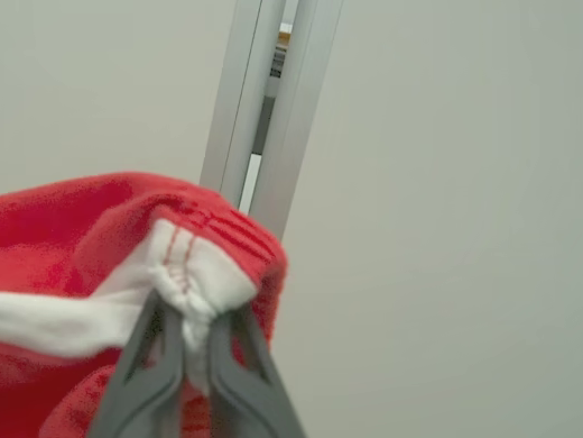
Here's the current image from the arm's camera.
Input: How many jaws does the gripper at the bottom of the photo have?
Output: Two
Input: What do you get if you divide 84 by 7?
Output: Dividing 84 by 7 gives 12.
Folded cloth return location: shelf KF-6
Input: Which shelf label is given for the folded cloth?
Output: Shelf KF-6
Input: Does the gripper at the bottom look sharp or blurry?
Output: It looks blurry
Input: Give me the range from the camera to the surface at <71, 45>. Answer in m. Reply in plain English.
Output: From the look of it, the surface at <71, 45> is 0.455 meters from the camera.
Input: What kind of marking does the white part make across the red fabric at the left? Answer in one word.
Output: Stripe
